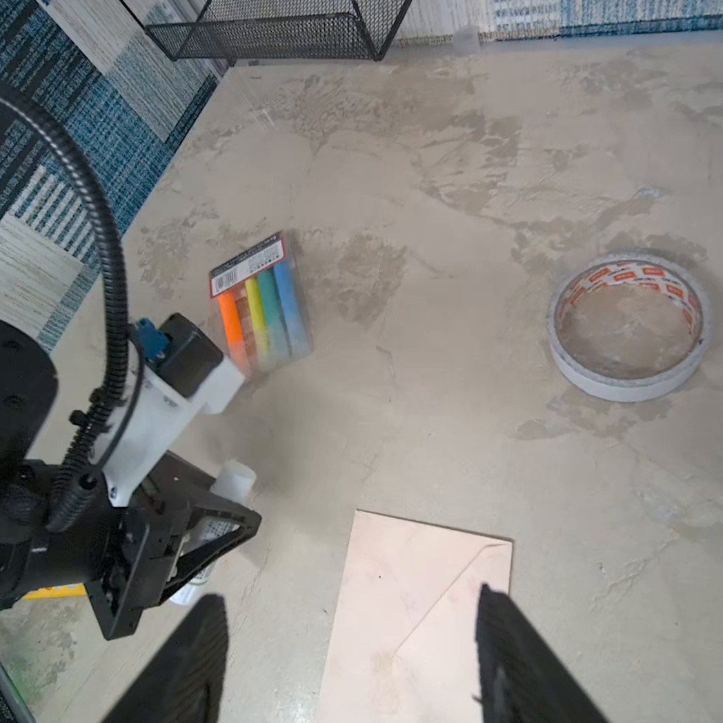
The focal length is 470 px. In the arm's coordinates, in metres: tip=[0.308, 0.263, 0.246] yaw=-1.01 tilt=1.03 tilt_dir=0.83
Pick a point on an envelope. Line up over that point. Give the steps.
Envelope: at (399, 695)
Spot straight below the gripper: (507, 630)
Gap right in the picture ≈ -0.070 m
Gap up in the picture ≈ -0.031 m
Picture right, in the arm's axes = (cos(yaw), sin(yaw)) = (cos(-1.01), sin(-1.01)) = (0.532, -0.847)
Picture up, in the arm's axes = (-sin(yaw), cos(yaw)) = (0.847, 0.532)
Move = gap right × picture right + gap up × picture up = -0.070 × (0.532, -0.847) + (-0.031) × (0.847, 0.532) = (-0.063, 0.043) m
Target = tip + move = (0.308, 0.263) + (-0.063, 0.043) = (0.245, 0.306) m
Distance to move = √((-0.063)² + 0.043²) = 0.076 m
Lined up before moving (within 0.02 m)? 0.076 ≥ 0.02, so no
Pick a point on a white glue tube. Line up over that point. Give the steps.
White glue tube: at (233, 484)
Spot straight below the gripper: (507, 630)
Gap right in the picture ≈ -0.155 m
Gap up in the picture ≈ 0.083 m
Picture right, in the arm's axes = (cos(yaw), sin(yaw)) = (cos(-1.01), sin(-1.01)) = (0.532, -0.847)
Picture up, in the arm's axes = (-sin(yaw), cos(yaw)) = (0.847, 0.532)
Move = gap right × picture right + gap up × picture up = -0.155 × (0.532, -0.847) + 0.083 × (0.847, 0.532) = (-0.012, 0.175) m
Target = tip + move = (0.308, 0.263) + (-0.012, 0.175) = (0.296, 0.438) m
Distance to move = √((-0.012)² + 0.175²) = 0.175 m
Lined up before moving (within 0.02 m)? 0.175 ≥ 0.02, so no
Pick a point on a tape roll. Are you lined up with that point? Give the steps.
Tape roll: at (619, 269)
Spot straight below the gripper: (507, 630)
Gap right in the picture ≈ 0.111 m
Gap up in the picture ≈ 0.201 m
Picture right, in the arm's axes = (cos(yaw), sin(yaw)) = (cos(-1.01), sin(-1.01)) = (0.532, -0.847)
Picture up, in the arm's axes = (-sin(yaw), cos(yaw)) = (0.847, 0.532)
Move = gap right × picture right + gap up × picture up = 0.111 × (0.532, -0.847) + 0.201 × (0.847, 0.532) = (0.229, 0.013) m
Target = tip + move = (0.308, 0.263) + (0.229, 0.013) = (0.537, 0.276) m
Distance to move = √(0.229² + 0.013²) = 0.229 m
Lined up (within 0.02 m)? 0.229 ≥ 0.02, so no
